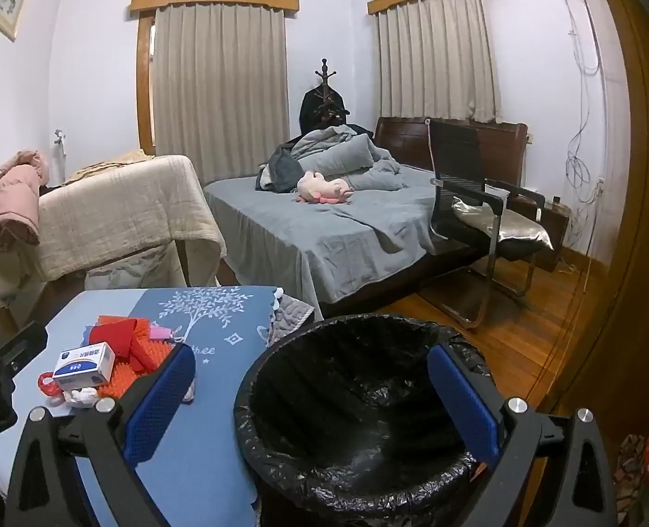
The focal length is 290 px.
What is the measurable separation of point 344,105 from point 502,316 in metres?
3.011

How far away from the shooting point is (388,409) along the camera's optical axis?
0.446 metres

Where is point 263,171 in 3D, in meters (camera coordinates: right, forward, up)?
(-0.424, 1.885, 0.647)

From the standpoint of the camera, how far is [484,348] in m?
1.065

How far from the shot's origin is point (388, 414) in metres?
0.443

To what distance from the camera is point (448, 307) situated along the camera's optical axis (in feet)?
4.261

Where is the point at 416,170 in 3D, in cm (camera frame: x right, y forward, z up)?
(87.0, 246.8, 87.5)

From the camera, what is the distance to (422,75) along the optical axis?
2.289m

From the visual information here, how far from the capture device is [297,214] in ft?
4.016

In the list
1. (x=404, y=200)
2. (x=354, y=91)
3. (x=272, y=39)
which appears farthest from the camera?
(x=354, y=91)

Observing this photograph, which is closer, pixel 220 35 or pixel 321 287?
pixel 321 287

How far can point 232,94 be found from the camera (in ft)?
7.921

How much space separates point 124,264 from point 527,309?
284.4 centimetres

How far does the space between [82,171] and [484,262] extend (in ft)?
7.682

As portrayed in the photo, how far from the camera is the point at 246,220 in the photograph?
141.0 cm

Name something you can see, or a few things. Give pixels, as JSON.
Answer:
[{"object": "bin", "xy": [358, 487]}]

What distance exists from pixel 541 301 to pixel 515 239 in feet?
2.323

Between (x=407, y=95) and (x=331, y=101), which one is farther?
(x=331, y=101)
